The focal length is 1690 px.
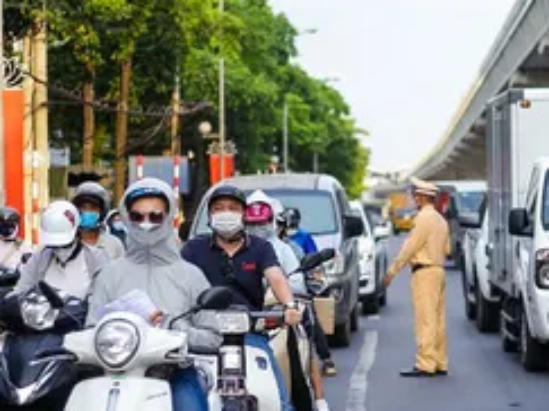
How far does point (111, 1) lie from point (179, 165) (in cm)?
633

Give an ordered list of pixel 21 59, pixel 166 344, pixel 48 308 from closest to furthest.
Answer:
pixel 166 344, pixel 48 308, pixel 21 59

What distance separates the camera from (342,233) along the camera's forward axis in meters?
20.0

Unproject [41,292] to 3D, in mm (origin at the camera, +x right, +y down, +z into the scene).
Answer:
(-1174, 441, 8713)

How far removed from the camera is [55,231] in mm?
10001

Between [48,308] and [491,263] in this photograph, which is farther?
[491,263]

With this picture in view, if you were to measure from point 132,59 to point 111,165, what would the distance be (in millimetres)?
7860

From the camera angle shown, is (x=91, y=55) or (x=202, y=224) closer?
(x=202, y=224)

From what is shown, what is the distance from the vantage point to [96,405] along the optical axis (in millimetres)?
6500

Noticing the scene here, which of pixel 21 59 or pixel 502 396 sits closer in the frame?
pixel 502 396

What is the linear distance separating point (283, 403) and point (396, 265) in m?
7.23

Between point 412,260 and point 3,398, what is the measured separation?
26.0 feet

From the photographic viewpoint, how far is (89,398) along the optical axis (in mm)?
6549

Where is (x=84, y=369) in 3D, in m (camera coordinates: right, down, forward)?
(-0.78, 0.68, 7.07)

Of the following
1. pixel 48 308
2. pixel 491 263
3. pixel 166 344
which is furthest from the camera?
pixel 491 263

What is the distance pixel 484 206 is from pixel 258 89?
54214mm

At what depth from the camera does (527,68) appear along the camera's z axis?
61.3 metres

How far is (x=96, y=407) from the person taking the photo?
21.3ft

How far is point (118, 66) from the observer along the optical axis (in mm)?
56772

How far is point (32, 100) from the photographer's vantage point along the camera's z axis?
34.6m

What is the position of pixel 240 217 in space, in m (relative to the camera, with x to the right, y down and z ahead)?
(-0.17, 0.06, 8.83)

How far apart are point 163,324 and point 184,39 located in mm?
46615

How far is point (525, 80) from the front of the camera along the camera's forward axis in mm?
64030
